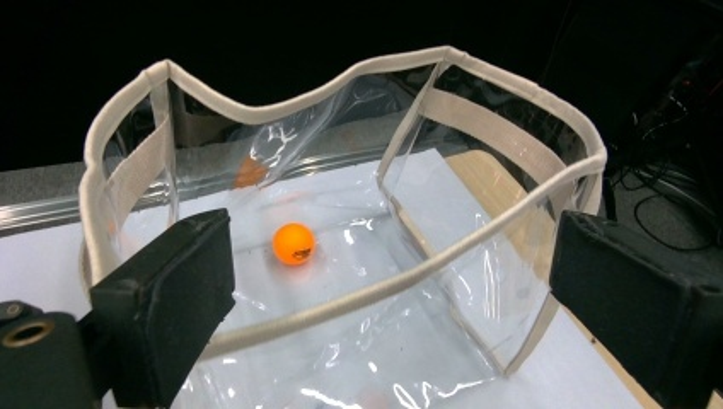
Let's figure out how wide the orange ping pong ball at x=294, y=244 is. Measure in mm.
approximately 39 mm
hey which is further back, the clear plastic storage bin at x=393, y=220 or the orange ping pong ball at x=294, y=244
the clear plastic storage bin
